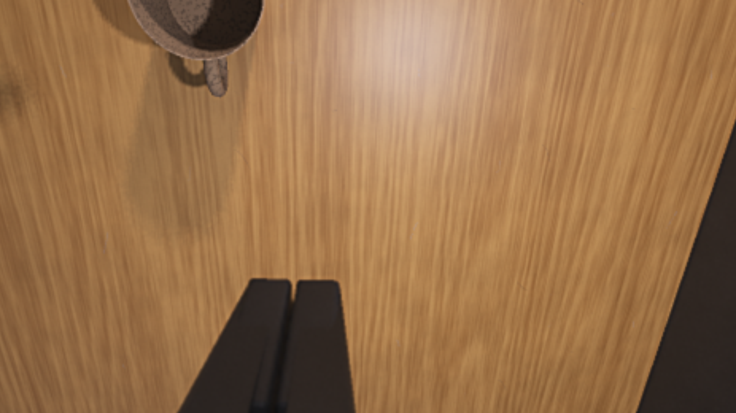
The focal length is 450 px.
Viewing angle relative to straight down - 25°
